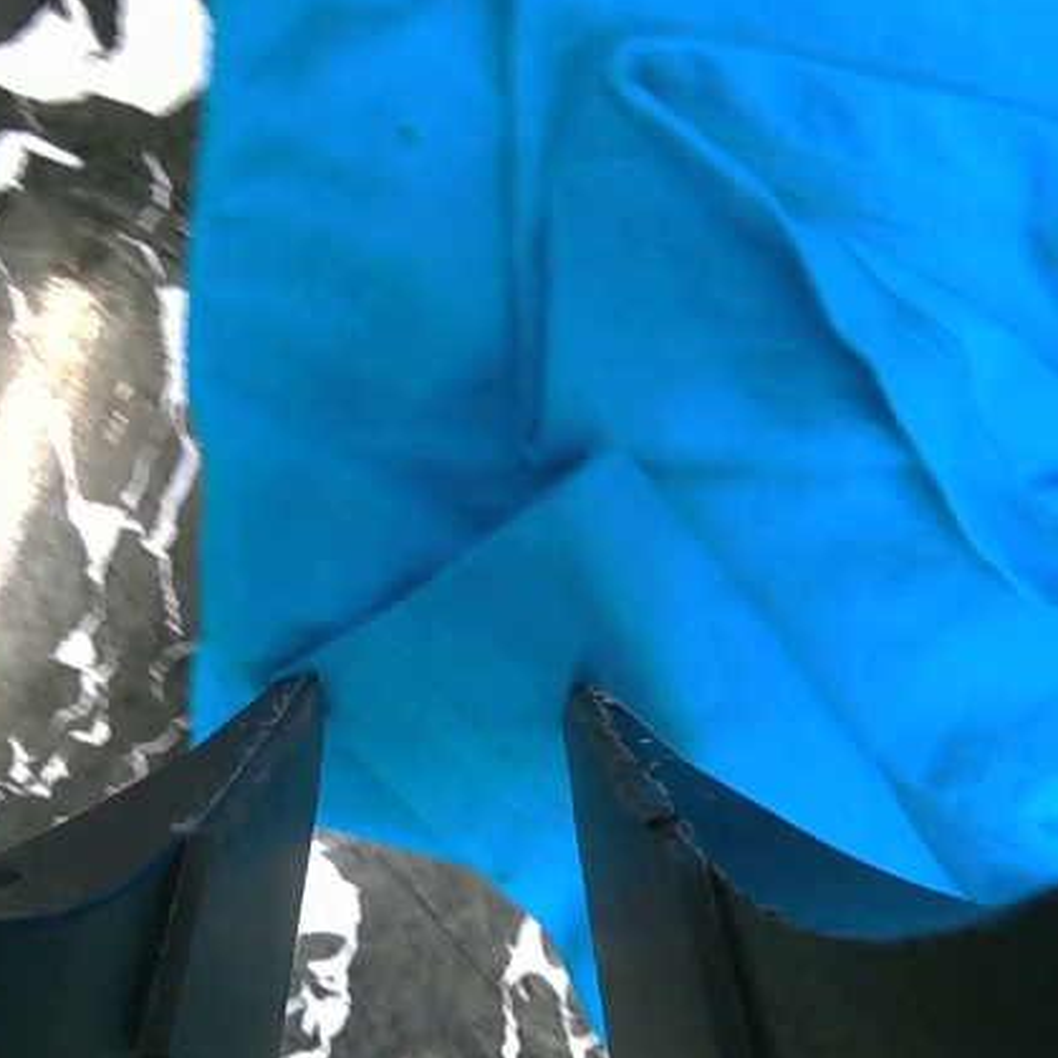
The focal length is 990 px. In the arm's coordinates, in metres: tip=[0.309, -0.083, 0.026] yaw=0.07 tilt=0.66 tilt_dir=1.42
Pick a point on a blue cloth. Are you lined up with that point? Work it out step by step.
Blue cloth: at (746, 352)
Where the gripper would land, going straight down: (435, 701)
Gap right in the image ≈ 0.045 m
Gap up in the image ≈ 0.055 m
Image right, in the arm's axes = (cos(yaw), sin(yaw)) = (cos(0.07), sin(0.07)) = (0.998, 0.070)
Image up, in the arm's axes = (-sin(yaw), cos(yaw)) = (-0.070, 0.998)
Move = gap right × image right + gap up × image up = 0.045 × (0.998, 0.070) + 0.055 × (-0.070, 0.998) = (0.041, 0.058) m
Goal = tip + move = (0.309, -0.083) + (0.041, 0.058) = (0.350, -0.025) m
Length of the move = √(0.041² + 0.058²) = 0.071 m
Lined up (within 0.02 m)? 0.071 ≥ 0.02, so no
